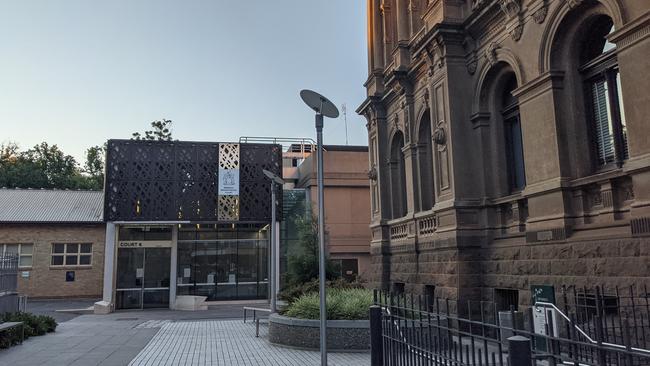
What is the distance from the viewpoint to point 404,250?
1856 centimetres

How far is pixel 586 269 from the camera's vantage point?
10312 millimetres

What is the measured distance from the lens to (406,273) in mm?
18219

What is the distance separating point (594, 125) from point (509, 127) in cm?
336

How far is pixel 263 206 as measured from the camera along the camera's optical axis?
104ft

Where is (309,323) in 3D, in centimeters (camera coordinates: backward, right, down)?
(-1311, -37, 337)

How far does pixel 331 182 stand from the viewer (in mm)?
32469

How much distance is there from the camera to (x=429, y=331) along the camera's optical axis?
545 centimetres

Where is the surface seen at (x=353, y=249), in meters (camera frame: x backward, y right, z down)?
(-32.12, 1.68, 3.91)

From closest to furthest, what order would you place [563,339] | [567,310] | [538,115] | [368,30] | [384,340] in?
[563,339] < [384,340] < [567,310] < [538,115] < [368,30]

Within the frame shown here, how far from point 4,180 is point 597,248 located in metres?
61.6

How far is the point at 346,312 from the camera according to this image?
520 inches

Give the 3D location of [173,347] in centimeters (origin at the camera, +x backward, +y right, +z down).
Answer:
(-1423, -395, 428)

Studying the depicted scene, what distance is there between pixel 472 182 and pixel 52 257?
3022 centimetres

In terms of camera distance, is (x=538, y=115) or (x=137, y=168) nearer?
(x=538, y=115)

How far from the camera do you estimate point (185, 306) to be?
3020 centimetres

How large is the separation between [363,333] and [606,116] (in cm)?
692

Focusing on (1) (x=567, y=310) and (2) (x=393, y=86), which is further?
(2) (x=393, y=86)

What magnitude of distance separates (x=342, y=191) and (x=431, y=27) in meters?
17.3

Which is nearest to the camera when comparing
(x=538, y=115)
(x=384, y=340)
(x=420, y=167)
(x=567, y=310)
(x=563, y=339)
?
(x=563, y=339)

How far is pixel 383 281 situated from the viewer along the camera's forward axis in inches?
790

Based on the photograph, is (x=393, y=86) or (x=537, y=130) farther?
(x=393, y=86)

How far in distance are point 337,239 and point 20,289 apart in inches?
798
